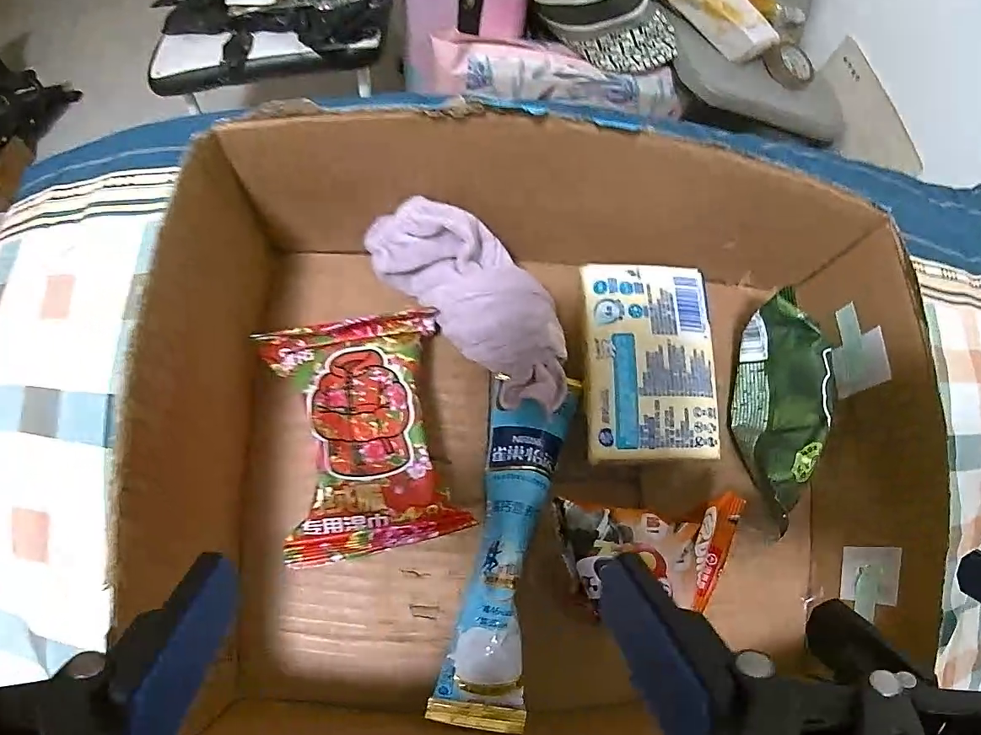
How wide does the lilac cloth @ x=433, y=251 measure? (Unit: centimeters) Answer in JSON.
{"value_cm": 4.6}

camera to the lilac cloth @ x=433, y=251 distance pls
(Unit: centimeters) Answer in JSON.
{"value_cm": 21.8}

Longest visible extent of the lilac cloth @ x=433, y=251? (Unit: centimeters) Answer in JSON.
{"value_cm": 10.7}

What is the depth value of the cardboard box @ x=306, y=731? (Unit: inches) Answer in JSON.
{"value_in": 7.6}

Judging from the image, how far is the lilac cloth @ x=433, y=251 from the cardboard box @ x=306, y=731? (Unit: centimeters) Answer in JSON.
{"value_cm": 21.8}

